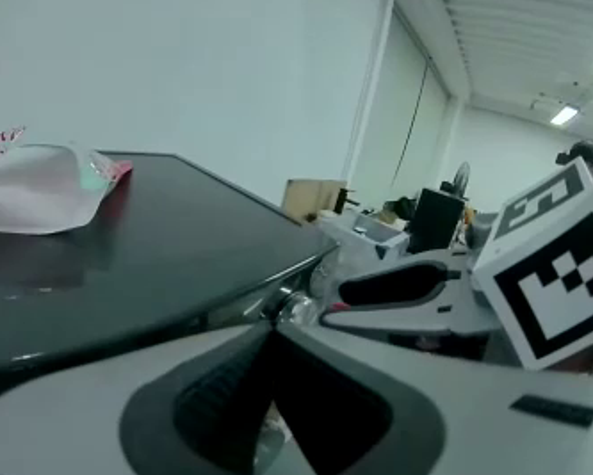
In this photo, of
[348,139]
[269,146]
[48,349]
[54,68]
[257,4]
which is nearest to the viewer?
[48,349]

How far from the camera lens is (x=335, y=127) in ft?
4.980

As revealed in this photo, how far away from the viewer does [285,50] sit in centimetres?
99.0

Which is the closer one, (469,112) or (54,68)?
(54,68)

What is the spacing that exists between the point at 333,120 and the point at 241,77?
2.397 feet

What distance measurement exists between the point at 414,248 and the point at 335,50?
1.854 meters

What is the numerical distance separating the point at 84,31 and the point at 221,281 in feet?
2.638

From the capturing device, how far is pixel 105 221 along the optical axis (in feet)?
0.769

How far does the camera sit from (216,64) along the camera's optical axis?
2.614 ft

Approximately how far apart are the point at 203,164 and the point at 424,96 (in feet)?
10.691

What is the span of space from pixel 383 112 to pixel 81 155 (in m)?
2.577

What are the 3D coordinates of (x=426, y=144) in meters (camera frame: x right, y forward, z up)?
(2.011, 3.760, 1.344)

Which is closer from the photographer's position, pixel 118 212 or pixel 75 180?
pixel 75 180

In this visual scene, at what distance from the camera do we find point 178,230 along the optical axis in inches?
10.37

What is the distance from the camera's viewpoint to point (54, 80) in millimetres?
460

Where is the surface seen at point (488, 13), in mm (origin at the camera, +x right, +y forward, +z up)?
(1976, 1785, 2055)

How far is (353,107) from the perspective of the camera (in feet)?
5.205

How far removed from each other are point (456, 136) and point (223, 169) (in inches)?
190.80

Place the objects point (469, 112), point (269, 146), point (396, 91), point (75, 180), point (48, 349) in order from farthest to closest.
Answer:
point (469, 112), point (396, 91), point (269, 146), point (75, 180), point (48, 349)

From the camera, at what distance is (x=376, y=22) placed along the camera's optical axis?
1.406 m

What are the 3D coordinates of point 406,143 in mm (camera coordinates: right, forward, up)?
(1377, 3061, 1114)

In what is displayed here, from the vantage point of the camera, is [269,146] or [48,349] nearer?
[48,349]

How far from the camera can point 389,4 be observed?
1.382 m
